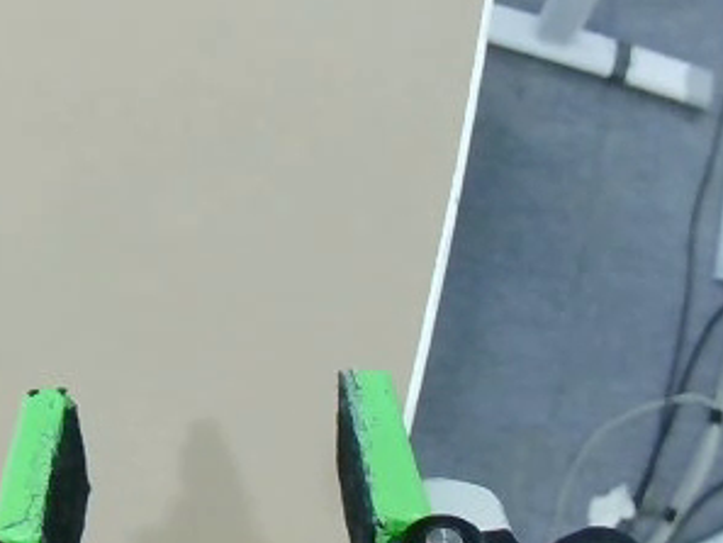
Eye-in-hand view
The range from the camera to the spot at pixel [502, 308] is 45 in.
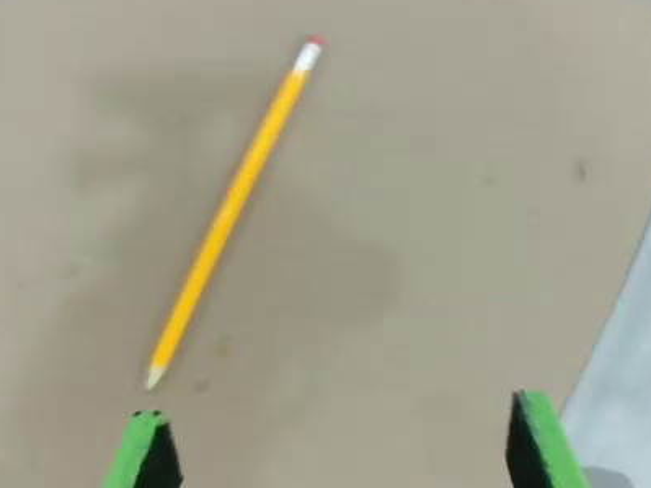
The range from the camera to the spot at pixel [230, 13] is 10 in.
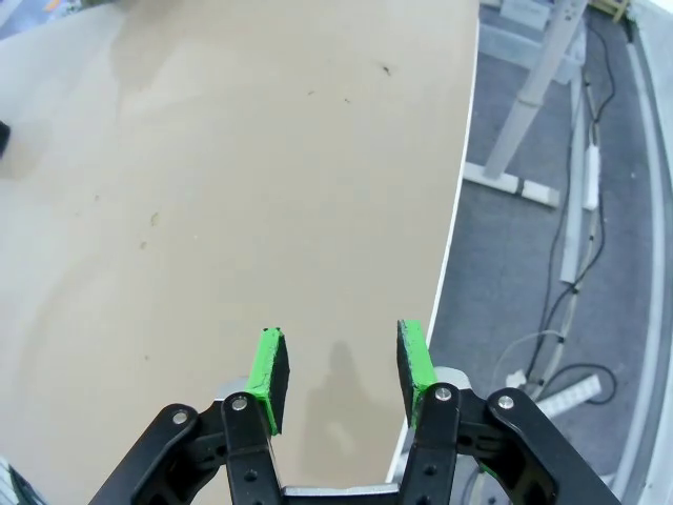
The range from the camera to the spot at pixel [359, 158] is 11 in.
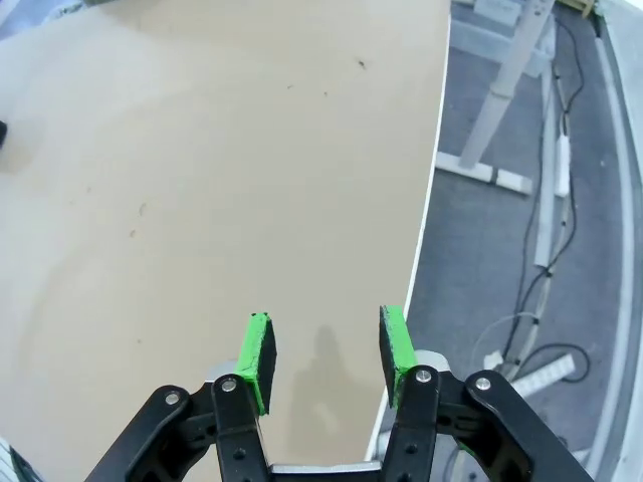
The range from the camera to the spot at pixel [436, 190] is 46 in.
